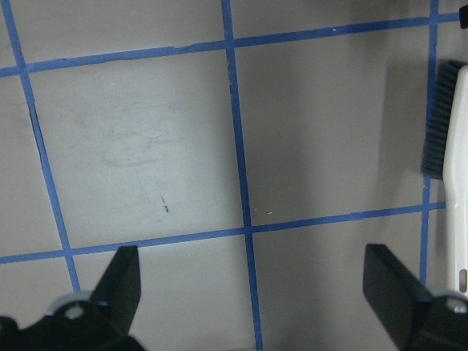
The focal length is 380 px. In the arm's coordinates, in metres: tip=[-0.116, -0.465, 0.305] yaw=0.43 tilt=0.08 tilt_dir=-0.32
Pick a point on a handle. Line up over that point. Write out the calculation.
Handle: at (460, 151)
Spot straight below the gripper: (225, 125)
Offset right in the image ~ 0.264 m
Offset up in the image ~ -0.029 m
Image right, in the arm's axes = (cos(yaw), sin(yaw)) = (cos(0.43), sin(0.43)) = (0.909, 0.417)
Image up, in the arm's axes = (-sin(yaw), cos(yaw)) = (-0.417, 0.909)
Move = offset right * image right + offset up * image up = 0.264 * (0.909, 0.417) + (-0.029) * (-0.417, 0.909) = (0.252, 0.084) m
Target = tip + move = (-0.116, -0.465) + (0.252, 0.084) = (0.136, -0.381) m
Length of the move = sqrt(0.252**2 + 0.084**2) = 0.266 m
Lined up to begin with (within 0.02 m)? 0.266 >= 0.02, so no
